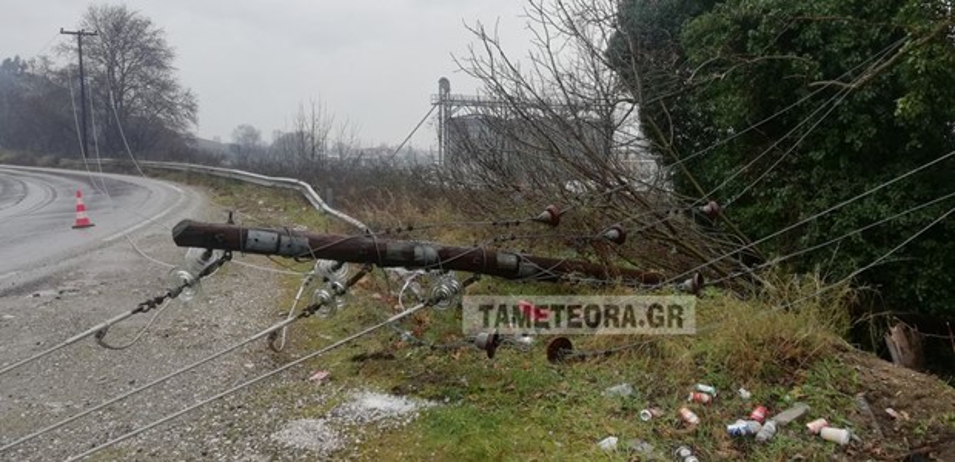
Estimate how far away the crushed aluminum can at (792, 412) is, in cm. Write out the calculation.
Opposite edges: (776, 423), (807, 404)
True size ≈ 20.7 cm
Apparent size = √((807 − 776)² + (423 − 404)²) = 36 px
Focal length ≈ 600 px
Depth = focal length × true size / apparent size = 600 × 20.7 / 36 = 345.0 cm
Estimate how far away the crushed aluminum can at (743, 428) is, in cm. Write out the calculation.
Opposite edges: (726, 427), (761, 427)
True size ≈ 19.3 cm
Apparent size = 761 − 726 = 35 px
Depth = focal length × true size / apparent size = 600 × 19.3 / 35 = 330.9 cm
